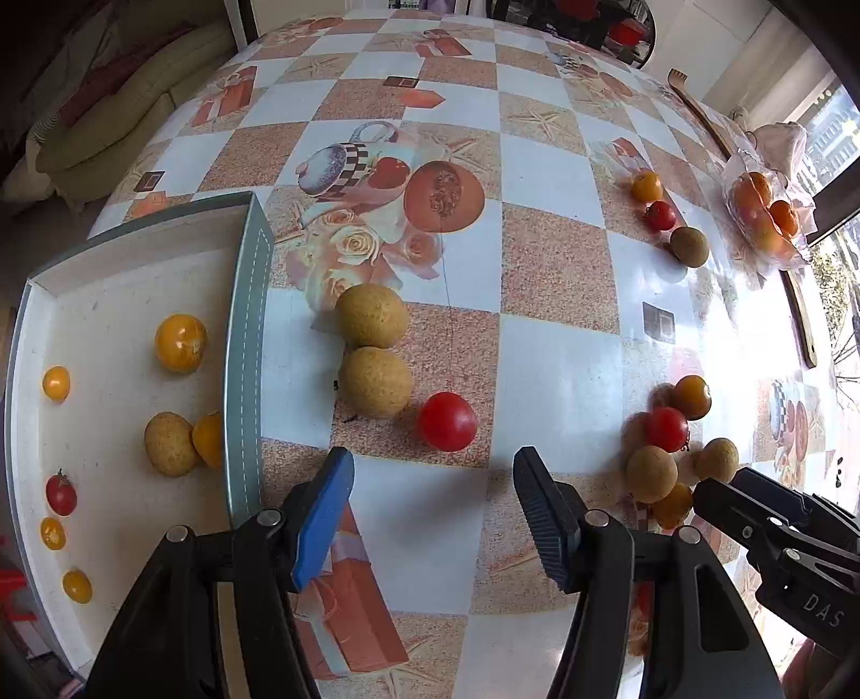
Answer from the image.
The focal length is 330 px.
**Question:** Which direction, left or right in the image, do you nudge the red tomato at 446,418 to move it nearer the yellow tomato at 180,336?
**Answer:** left

**Question:** Which image direction, right or left, takes a centred tool toward the yellow tomato at 180,336?
**Answer:** left

